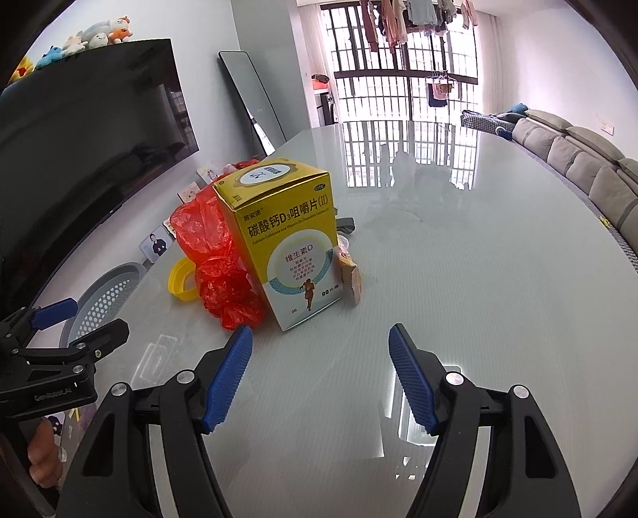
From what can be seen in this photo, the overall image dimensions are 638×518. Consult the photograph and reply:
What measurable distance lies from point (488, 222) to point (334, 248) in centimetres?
24.5

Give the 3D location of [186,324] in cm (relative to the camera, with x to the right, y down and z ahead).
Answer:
(-13.6, 5.5, 22.2)

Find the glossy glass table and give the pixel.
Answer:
[458,279]

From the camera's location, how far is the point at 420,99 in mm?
2831

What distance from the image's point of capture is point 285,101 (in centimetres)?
181.5

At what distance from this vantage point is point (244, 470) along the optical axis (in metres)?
0.12

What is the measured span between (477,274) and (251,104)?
6.707ft

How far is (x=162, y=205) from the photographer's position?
1.10 m

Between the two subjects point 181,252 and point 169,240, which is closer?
point 181,252

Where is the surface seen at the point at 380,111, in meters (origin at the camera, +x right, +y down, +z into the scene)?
(0.956, -2.495, 3.145)

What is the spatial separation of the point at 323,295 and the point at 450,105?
3974 mm

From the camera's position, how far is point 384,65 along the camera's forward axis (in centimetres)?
260.6

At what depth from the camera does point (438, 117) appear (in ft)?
9.22

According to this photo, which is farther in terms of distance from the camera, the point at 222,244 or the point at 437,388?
the point at 222,244

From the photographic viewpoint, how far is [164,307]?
0.25 meters

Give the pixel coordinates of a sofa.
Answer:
(577, 159)

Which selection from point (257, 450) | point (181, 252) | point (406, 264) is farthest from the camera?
point (181, 252)

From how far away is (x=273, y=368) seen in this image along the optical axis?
0.18 meters

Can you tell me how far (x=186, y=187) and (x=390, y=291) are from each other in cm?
134.7
